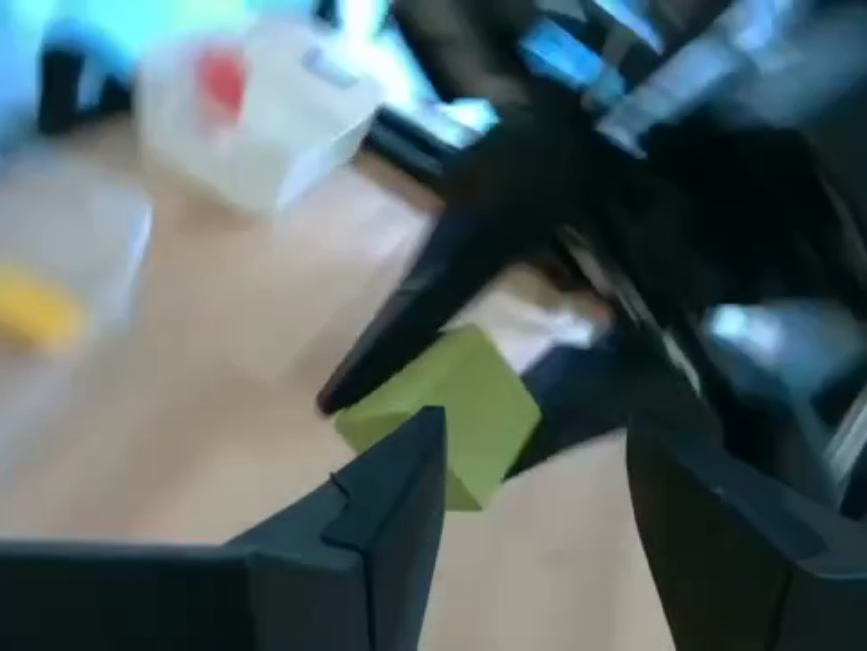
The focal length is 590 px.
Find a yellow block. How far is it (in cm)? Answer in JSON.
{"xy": [31, 308], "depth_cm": 33.1}
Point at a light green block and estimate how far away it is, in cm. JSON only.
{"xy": [461, 378], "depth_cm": 13.7}
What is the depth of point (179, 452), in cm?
33.4
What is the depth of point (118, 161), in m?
0.438
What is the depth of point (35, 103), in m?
0.421
